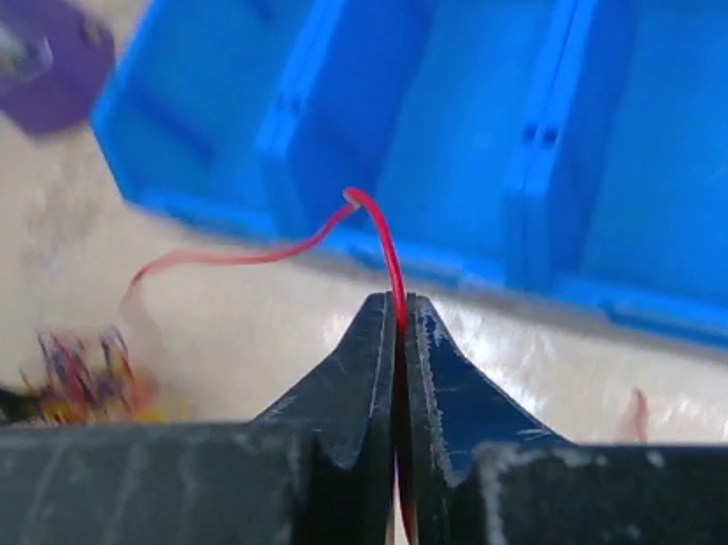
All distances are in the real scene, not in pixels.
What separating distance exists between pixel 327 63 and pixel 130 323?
0.870 feet

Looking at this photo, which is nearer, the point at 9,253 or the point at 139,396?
the point at 139,396

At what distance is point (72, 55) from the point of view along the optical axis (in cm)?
60.9

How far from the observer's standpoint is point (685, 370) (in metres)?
0.38

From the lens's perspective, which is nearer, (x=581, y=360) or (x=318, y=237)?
(x=581, y=360)

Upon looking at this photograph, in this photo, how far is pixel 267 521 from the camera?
0.109ft

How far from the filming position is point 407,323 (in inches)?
4.90

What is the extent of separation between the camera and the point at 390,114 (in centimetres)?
49.0

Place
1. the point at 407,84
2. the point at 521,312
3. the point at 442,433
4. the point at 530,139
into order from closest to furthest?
the point at 442,433 → the point at 530,139 → the point at 521,312 → the point at 407,84

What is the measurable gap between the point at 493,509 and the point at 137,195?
1.661 feet

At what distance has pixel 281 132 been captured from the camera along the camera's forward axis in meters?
0.40

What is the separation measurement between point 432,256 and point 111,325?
0.29m

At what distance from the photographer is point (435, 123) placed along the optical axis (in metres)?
0.49

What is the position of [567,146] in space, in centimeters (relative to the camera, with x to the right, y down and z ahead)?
(10.4, -6.4, 34.4)

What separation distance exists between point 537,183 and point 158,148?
0.30 metres

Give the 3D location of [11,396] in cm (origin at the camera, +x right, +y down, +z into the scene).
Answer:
(-19.8, 7.0, 40.4)

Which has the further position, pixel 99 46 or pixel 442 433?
pixel 99 46

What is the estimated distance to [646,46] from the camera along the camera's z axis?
441mm

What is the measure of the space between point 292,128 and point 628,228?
21.1cm

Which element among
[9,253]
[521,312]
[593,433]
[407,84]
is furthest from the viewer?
[9,253]

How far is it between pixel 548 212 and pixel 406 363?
24.5 cm

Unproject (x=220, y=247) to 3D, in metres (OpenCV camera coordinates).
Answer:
(-0.109, -0.019, 0.536)

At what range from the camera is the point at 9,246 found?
63.1 centimetres
